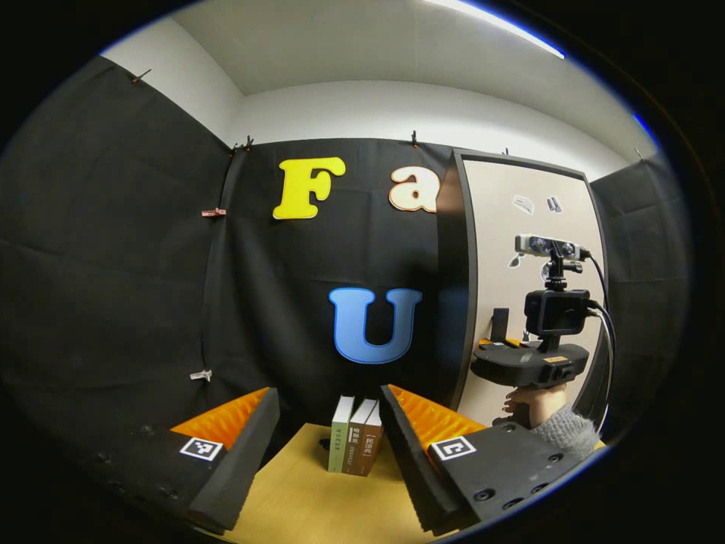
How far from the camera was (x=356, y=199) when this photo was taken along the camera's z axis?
0.952 m

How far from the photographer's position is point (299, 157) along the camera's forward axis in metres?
0.969

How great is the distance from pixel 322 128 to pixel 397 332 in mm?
1165

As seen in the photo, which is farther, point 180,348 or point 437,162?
point 437,162

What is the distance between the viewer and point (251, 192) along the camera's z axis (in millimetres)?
926

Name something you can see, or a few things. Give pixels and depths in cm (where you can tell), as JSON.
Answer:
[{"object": "handle", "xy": [500, 323], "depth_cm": 38.2}, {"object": "wooden table", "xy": [300, 499]}]

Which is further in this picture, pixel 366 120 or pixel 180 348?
pixel 366 120

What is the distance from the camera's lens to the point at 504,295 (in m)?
0.413

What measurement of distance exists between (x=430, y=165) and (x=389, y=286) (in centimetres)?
63.9

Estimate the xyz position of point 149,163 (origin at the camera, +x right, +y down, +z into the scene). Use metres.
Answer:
(-0.671, -0.417, 0.479)

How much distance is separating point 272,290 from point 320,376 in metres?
0.428

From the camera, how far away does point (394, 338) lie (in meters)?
0.887

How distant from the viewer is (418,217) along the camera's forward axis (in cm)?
94.2

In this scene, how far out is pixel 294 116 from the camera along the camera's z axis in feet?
3.517

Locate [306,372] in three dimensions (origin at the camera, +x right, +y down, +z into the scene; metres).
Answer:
(-0.205, 0.444, 0.849)

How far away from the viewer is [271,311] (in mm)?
848

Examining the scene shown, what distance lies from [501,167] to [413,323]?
68.0 centimetres

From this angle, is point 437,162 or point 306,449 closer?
point 306,449
